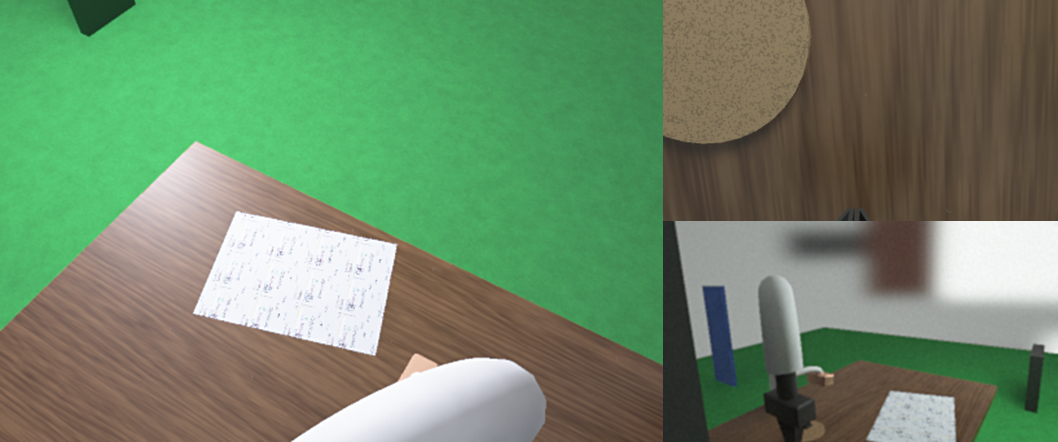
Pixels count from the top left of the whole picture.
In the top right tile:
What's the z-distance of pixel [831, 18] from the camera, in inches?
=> roughly 6 in
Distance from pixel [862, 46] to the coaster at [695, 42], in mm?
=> roughly 74 mm
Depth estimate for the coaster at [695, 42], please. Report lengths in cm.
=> roughly 16 cm
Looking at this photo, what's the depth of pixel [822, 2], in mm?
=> roughly 155 mm
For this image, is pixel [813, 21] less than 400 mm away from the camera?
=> yes
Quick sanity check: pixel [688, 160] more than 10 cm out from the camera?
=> yes
